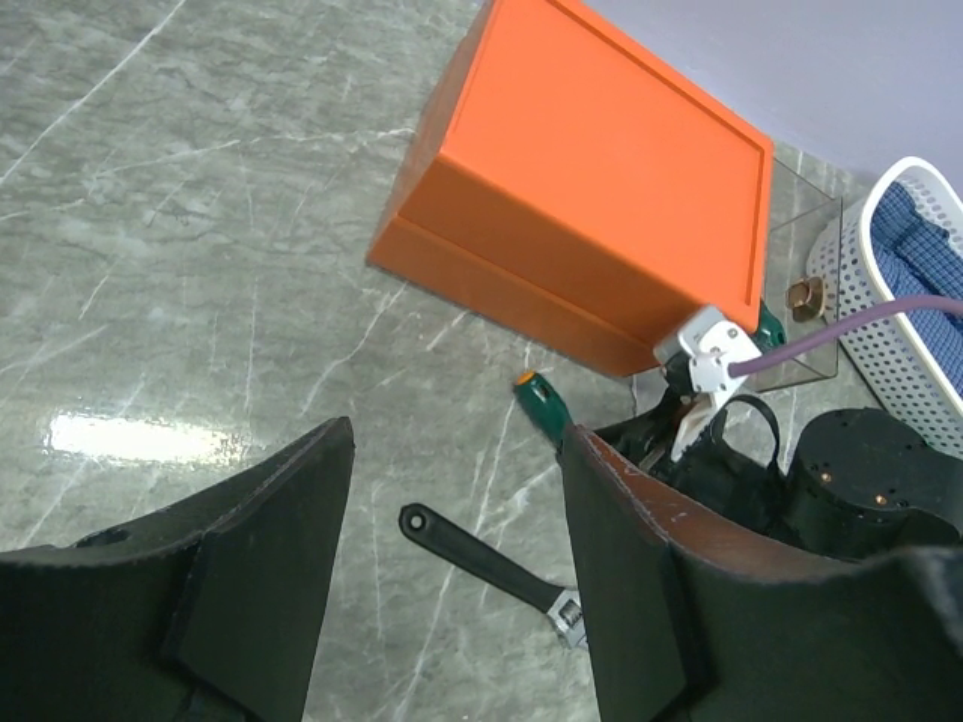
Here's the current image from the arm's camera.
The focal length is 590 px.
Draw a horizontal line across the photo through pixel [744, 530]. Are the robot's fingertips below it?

No

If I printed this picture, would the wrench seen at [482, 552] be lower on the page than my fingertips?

Yes

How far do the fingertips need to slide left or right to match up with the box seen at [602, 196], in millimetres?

Right by 76 millimetres

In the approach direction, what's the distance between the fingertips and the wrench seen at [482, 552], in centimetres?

Approx. 8 centimetres

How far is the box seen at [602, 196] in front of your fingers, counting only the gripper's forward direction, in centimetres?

Approx. 22 centimetres

